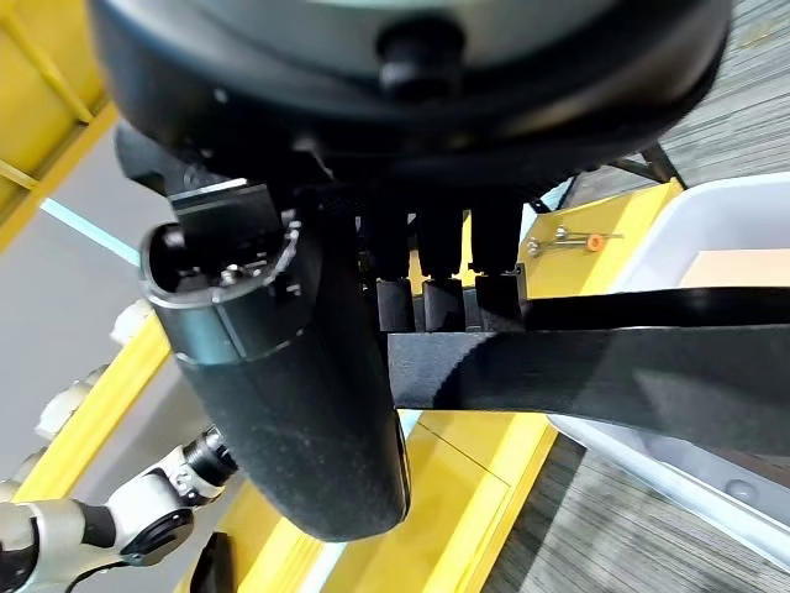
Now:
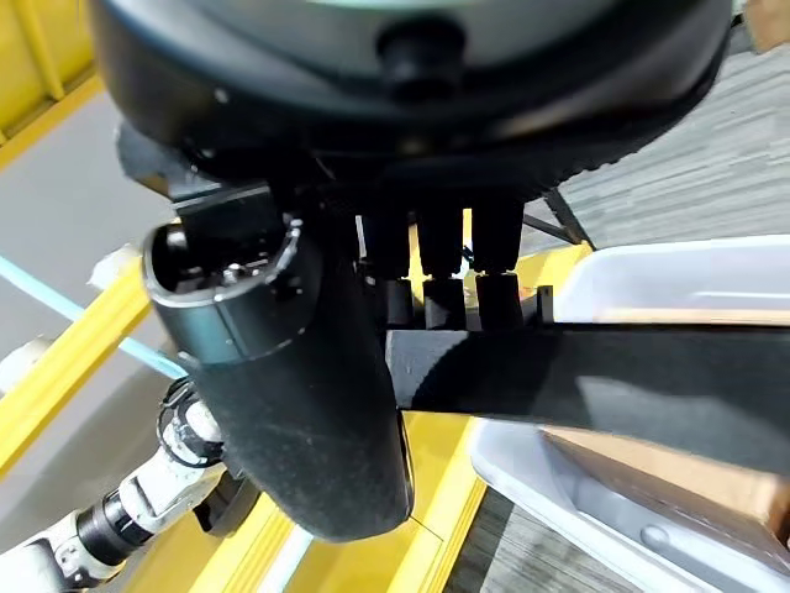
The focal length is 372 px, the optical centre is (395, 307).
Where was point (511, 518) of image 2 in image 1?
[580, 468]
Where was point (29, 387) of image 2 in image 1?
[142, 338]
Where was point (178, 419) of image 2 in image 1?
hidden
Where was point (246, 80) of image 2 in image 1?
on the gripper
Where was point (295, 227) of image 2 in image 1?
on the gripper
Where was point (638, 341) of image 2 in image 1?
moved
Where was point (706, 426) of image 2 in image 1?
out of view
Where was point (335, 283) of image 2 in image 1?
on the gripper
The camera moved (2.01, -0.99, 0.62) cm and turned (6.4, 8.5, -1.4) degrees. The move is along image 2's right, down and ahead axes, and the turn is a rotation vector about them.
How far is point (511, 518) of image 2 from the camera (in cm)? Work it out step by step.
In image 1: (580, 468)
Lens distortion: small
With the camera's turn undone = (580, 468) rotated by (-6.4, -8.5, 1.4) degrees = (519, 512)
Disparity in x = 519 - 511 = 8 px, too small to triangulate
Depth: about 92.8 cm
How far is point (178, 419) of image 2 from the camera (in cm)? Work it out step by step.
In image 1: hidden, so can't triangulate
Depth: about 31.1 cm
